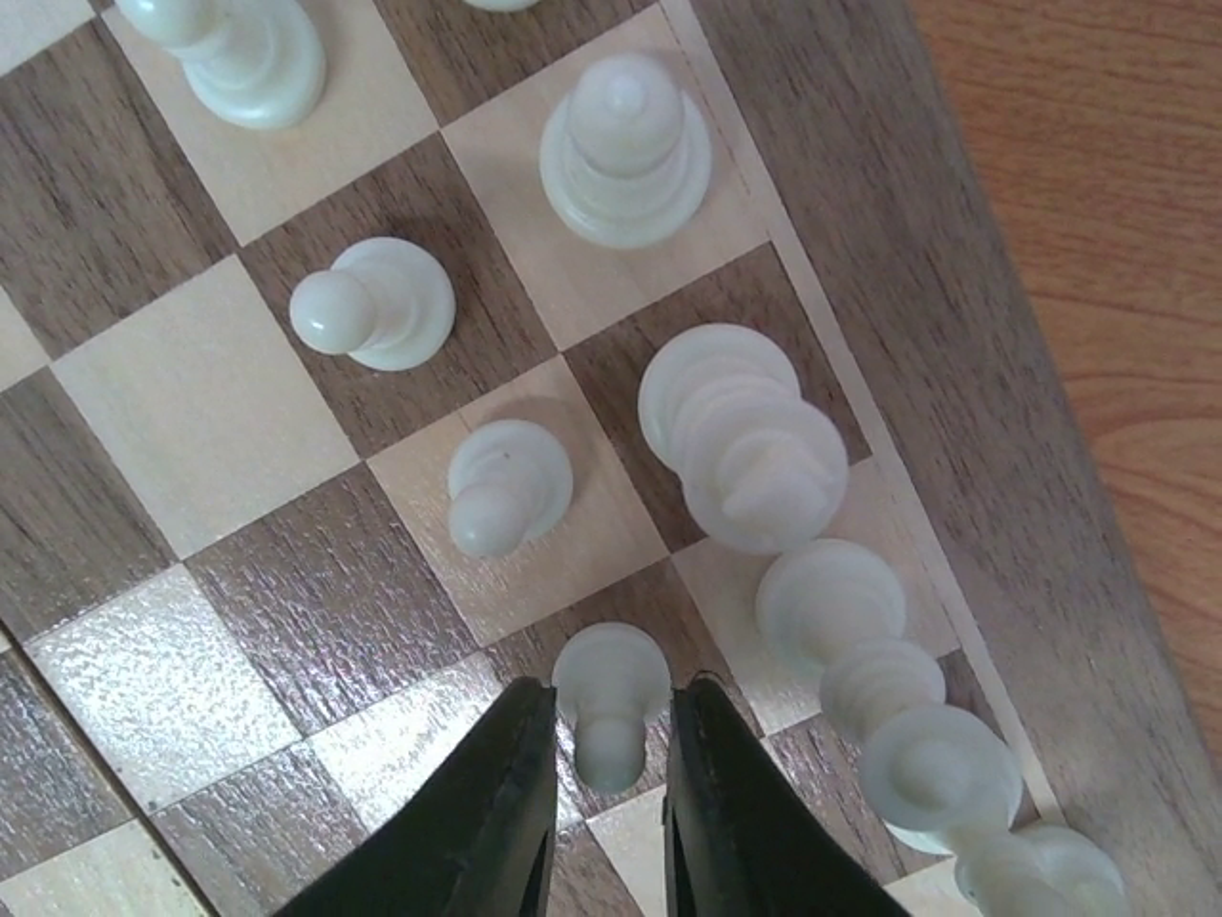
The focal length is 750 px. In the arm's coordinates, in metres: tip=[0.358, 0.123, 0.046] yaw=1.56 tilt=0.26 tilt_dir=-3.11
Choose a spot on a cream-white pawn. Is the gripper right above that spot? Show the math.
Cream-white pawn: pixel (252, 56)
Spot straight below the gripper: (620, 722)
Error right in the image ≈ -0.039 m
Error up in the image ≈ 0.079 m
Image right, in the arm's axes = (cos(yaw), sin(yaw)) = (cos(1.56), sin(1.56)) = (0.011, 1.000)
Image up, in the arm's axes = (-sin(yaw), cos(yaw)) = (-1.000, 0.011)
Move = error right * image right + error up * image up = -0.039 * (0.011, 1.000) + 0.079 * (-1.000, 0.011) = (-0.079, -0.038) m
Target = tip + move = (0.358, 0.123) + (-0.079, -0.038) = (0.279, 0.085) m
Length of the move = sqrt((-0.079)^2 + (-0.038)^2) = 0.088 m
Lined up (within 0.02 m)? 0.088 >= 0.02, so no
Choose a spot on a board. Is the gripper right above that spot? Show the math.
Board: pixel (256, 639)
Spot straight below the gripper: (620, 722)
Error right in the image ≈ -0.051 m
Error up in the image ≈ 0.006 m
Image right, in the arm's axes = (cos(yaw), sin(yaw)) = (cos(1.56), sin(1.56)) = (0.011, 1.000)
Image up, in the arm's axes = (-sin(yaw), cos(yaw)) = (-1.000, 0.011)
Move = error right * image right + error up * image up = -0.051 * (0.011, 1.000) + 0.006 * (-1.000, 0.011) = (-0.007, -0.051) m
Target = tip + move = (0.358, 0.123) + (-0.007, -0.051) = (0.351, 0.072) m
Length of the move = sqrt((-0.007)^2 + (-0.051)^2) = 0.051 m
Lined up (within 0.02 m)? 0.051 >= 0.02, so no
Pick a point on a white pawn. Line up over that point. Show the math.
White pawn: pixel (379, 310)
Spot straight below the gripper: (620, 722)
Error right in the image ≈ -0.025 m
Error up in the image ≈ 0.052 m
Image right, in the arm's axes = (cos(yaw), sin(yaw)) = (cos(1.56), sin(1.56)) = (0.011, 1.000)
Image up, in the arm's axes = (-sin(yaw), cos(yaw)) = (-1.000, 0.011)
Move = error right * image right + error up * image up = -0.025 * (0.011, 1.000) + 0.052 * (-1.000, 0.011) = (-0.052, -0.024) m
Target = tip + move = (0.358, 0.123) + (-0.052, -0.024) = (0.306, 0.099) m
Length of the move = sqrt((-0.052)^2 + (-0.024)^2) = 0.057 m
Already lined up (within 0.02 m)? 0.057 >= 0.02, so no
